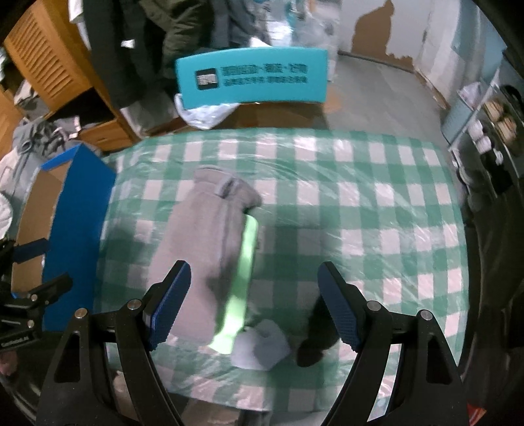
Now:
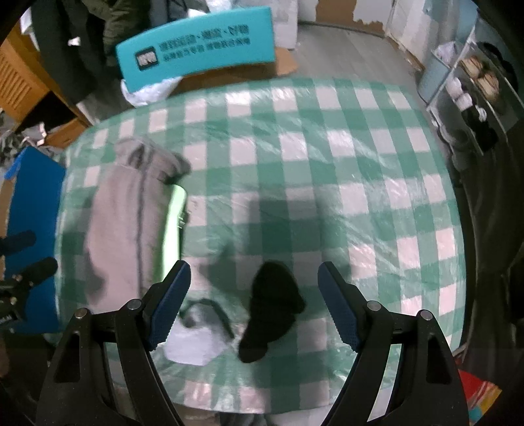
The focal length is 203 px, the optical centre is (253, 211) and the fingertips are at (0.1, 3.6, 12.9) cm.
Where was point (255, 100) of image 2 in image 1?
[320, 147]
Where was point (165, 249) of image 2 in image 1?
[240, 272]
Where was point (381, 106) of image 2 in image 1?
[417, 162]
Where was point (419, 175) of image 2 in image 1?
[440, 224]
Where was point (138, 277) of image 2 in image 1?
[220, 296]
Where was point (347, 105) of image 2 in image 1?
[392, 160]
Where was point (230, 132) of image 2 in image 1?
[297, 174]
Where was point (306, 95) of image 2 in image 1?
[361, 149]
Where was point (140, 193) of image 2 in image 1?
[226, 221]
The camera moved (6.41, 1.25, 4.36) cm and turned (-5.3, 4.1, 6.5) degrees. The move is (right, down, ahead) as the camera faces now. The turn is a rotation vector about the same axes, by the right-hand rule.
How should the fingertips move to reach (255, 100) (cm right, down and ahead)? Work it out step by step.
In image 1: (320, 147)
Lens distortion: too large to triangulate
Depth by eye ≈ 23.4 cm
Right of the camera ≈ 0.2 cm
Down from the camera ≈ -14.5 cm
Offset = (right, down, depth) − fingertips = (0.2, -14.5, 23.4) − (0.1, 3.6, 12.9) = (0.1, -18.1, 10.5) cm
Is that point where the fingertips would close? no
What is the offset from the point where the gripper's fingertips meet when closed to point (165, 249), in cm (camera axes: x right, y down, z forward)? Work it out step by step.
In image 1: (240, 272)
Lens distortion: too large to triangulate
Depth by eye ≈ 19.6 cm
Right of the camera ≈ -9.2 cm
Down from the camera ≈ 4.0 cm
Offset = (right, down, depth) − fingertips = (-9.2, 4.0, 19.6) − (0.1, 3.6, 12.9) = (-9.3, 0.4, 6.7) cm
Is that point where the fingertips would close? no
